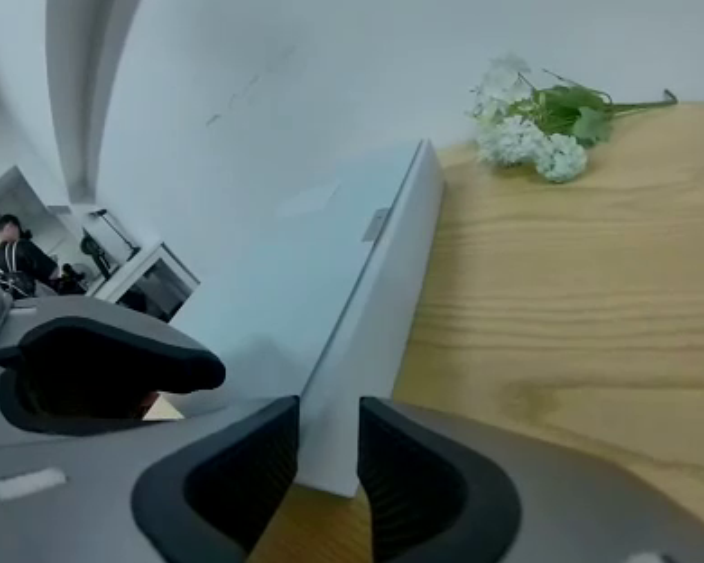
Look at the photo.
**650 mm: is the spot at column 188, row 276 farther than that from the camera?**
Yes.

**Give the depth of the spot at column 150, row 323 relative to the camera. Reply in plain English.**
I'd estimate 120 mm.

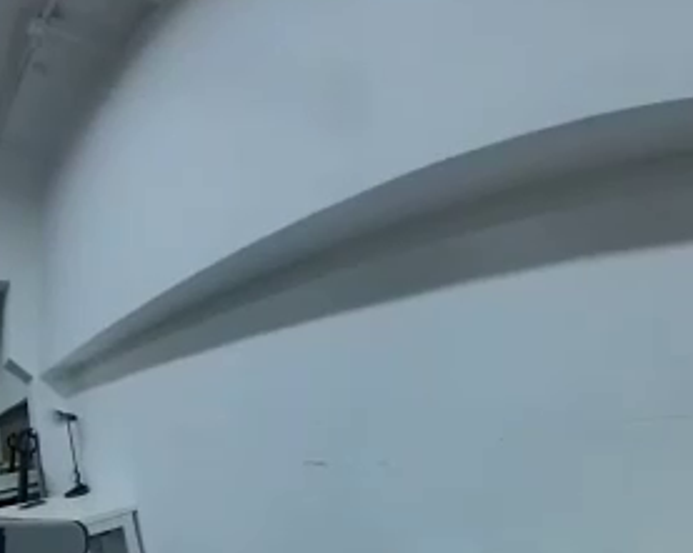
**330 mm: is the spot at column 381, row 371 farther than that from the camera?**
Yes.

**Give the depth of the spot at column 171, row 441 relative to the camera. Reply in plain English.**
I'd estimate 1225 mm.

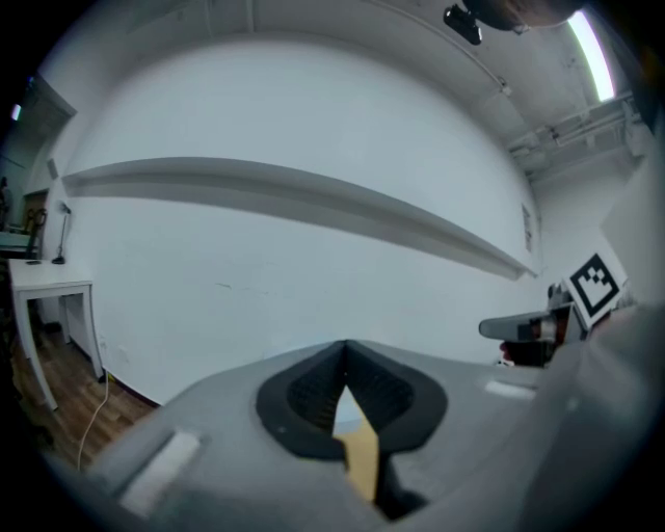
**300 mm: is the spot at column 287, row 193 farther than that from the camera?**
Yes.

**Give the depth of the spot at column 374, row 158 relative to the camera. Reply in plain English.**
I'd estimate 579 mm.

